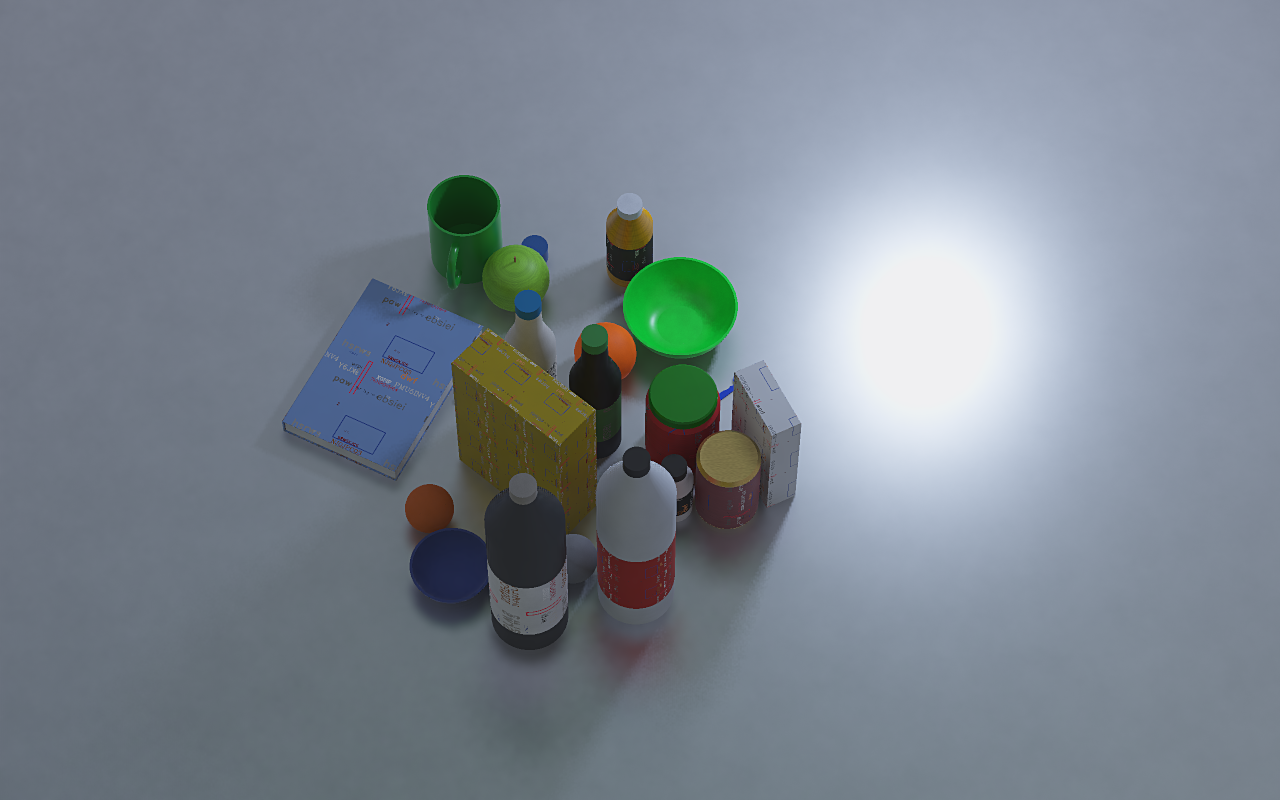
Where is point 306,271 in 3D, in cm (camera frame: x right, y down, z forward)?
(-40.2, -15.5, 422.3)

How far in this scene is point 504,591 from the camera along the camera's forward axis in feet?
12.667

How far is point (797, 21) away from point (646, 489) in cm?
88.5

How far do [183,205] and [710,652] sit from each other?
876 millimetres

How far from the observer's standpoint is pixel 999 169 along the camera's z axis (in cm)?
430.0

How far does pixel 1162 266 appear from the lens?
13.880 feet

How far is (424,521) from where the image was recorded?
400.6 centimetres

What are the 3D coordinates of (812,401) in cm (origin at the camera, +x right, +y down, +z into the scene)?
(20.4, 0.2, 413.6)

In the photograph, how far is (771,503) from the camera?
159.83 inches

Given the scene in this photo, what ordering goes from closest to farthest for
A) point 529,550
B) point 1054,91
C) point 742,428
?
point 529,550 → point 742,428 → point 1054,91

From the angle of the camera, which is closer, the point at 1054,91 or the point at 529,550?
the point at 529,550

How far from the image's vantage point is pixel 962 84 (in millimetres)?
4363

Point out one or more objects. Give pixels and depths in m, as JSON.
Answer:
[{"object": "box", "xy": [524, 425], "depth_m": 3.878}, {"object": "can", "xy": [727, 479], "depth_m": 3.958}]

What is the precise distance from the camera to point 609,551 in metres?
3.858

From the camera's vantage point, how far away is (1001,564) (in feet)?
13.218

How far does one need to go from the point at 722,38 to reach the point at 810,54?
0.369 feet

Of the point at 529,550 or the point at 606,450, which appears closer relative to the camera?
the point at 529,550

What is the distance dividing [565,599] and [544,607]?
0.046m
